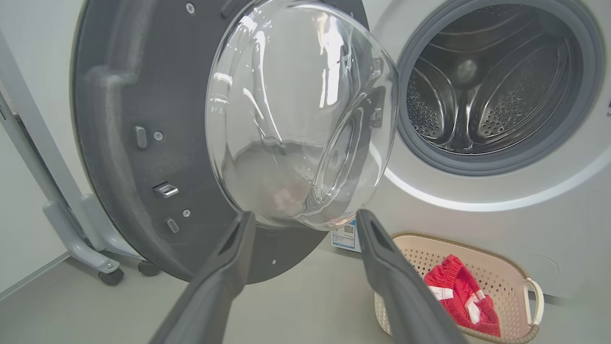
Not the pixel distance, the real one: how far is the point at column 327, row 243 from the point at column 299, row 58?
624 millimetres
Please tell me the depth of the point at column 299, row 58 as seen from the camera.
253 millimetres
What is the depth value of the point at column 242, row 161?
255 millimetres
Checking: how far is the point at column 185, row 128 from my camera right now?
210 millimetres
Distance from the point at column 273, row 219 to the point at column 595, row 217?
582 millimetres
If I drew a straight line from the point at column 185, row 128 to the point at column 242, row 161, how long would it be?
63 millimetres
How far away from the viewer does the point at column 327, row 243 sit?
780 millimetres
The point at column 273, row 219 is how far from the camera?
298 millimetres
